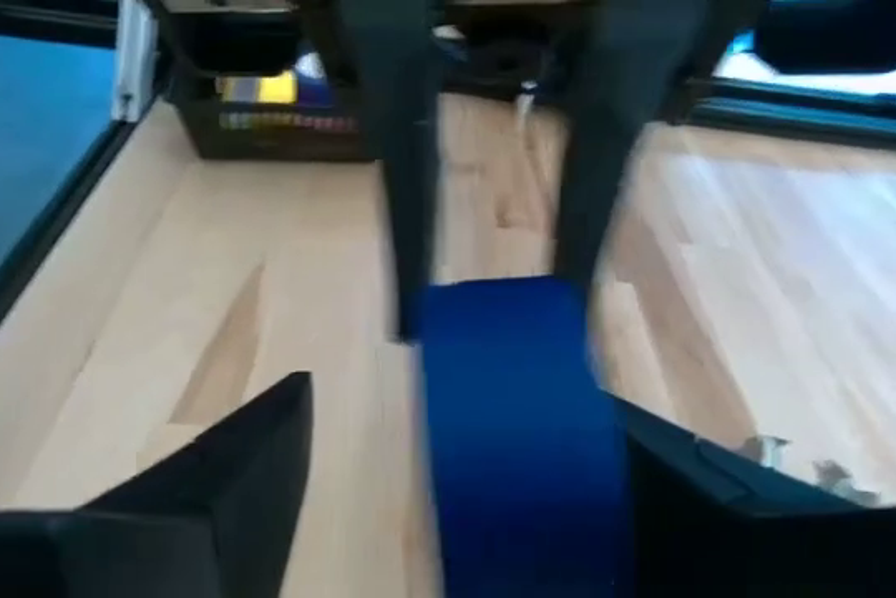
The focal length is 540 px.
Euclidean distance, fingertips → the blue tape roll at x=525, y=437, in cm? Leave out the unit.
3.9

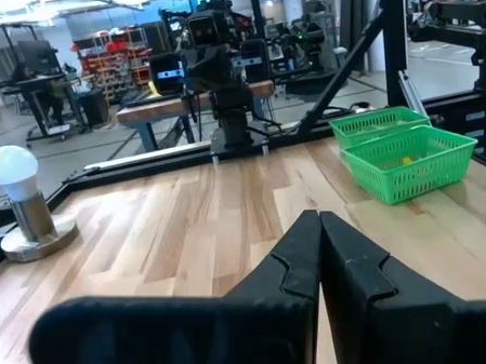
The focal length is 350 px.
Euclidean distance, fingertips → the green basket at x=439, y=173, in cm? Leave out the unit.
41.7

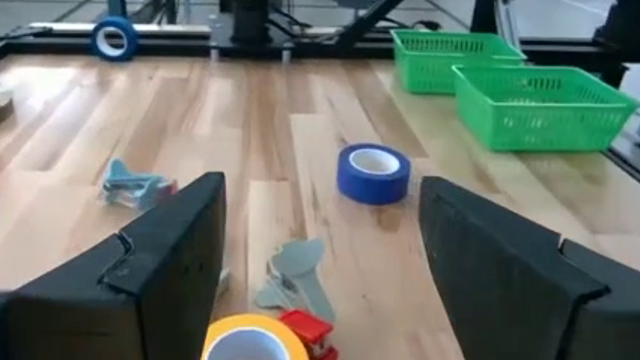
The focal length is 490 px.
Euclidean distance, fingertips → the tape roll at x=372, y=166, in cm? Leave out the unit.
32.5

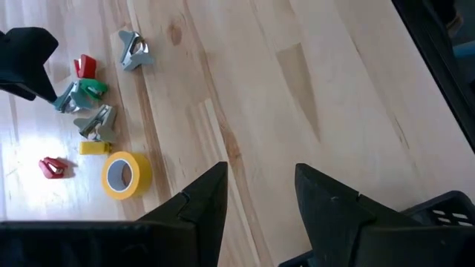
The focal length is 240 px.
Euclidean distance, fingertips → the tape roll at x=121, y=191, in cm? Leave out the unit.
25.4

